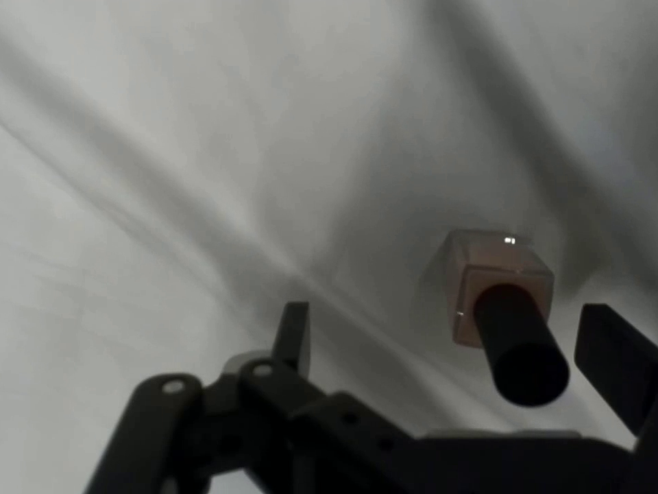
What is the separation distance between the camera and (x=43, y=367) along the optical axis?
22.6 cm

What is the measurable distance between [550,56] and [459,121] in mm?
35

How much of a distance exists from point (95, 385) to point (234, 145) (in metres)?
0.124

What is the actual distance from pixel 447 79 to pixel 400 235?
0.057m

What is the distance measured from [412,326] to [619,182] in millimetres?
90

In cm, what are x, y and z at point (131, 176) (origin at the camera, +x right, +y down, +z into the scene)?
(-7.4, -2.6, 19.3)

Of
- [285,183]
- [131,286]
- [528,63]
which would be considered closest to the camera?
[528,63]

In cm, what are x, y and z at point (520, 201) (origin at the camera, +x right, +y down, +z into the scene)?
(6.8, -1.6, 17.6)

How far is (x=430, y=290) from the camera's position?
189 millimetres

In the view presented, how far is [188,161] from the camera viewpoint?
18.9 centimetres

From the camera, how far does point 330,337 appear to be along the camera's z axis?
0.647 ft

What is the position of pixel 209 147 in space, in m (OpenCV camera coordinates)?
(-0.044, -0.037, 0.187)

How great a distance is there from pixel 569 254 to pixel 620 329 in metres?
0.049

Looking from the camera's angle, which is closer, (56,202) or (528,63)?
(528,63)

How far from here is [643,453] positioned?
80mm

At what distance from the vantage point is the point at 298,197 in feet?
0.615

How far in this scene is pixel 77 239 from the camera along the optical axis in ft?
0.679

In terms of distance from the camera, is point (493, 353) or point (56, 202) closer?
point (493, 353)

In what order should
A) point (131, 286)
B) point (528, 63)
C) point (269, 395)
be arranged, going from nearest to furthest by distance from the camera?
point (269, 395) < point (528, 63) < point (131, 286)

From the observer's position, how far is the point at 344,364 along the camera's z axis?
199 mm

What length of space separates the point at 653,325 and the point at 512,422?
0.064m

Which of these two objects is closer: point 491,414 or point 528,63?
point 528,63

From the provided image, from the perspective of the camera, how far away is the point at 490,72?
0.166 metres
